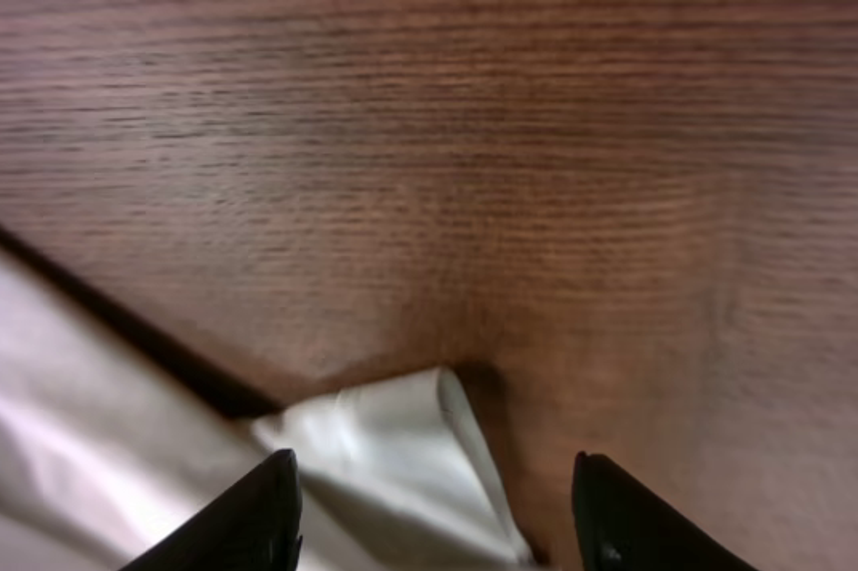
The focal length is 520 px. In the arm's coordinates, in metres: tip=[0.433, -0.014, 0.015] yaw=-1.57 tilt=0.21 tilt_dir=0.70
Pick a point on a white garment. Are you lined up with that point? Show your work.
White garment: at (88, 448)
Where the gripper would land: (458, 428)
Error right in the image ≈ -0.092 m
Error up in the image ≈ -0.014 m
Image right, in the arm's axes = (cos(yaw), sin(yaw)) = (cos(-1.57), sin(-1.57)) = (0.001, -1.000)
Image up, in the arm's axes = (-sin(yaw), cos(yaw)) = (1.000, 0.001)
Move = error right × image right + error up × image up = -0.092 × (0.001, -1.000) + (-0.014) × (1.000, 0.001) = (-0.014, 0.092) m
Target = tip + move = (0.433, -0.014) + (-0.014, 0.092) = (0.419, 0.078) m
Distance to move = √((-0.014)² + 0.092²) = 0.093 m
Lined up (within 0.02 m)? 0.093 ≥ 0.02, so no
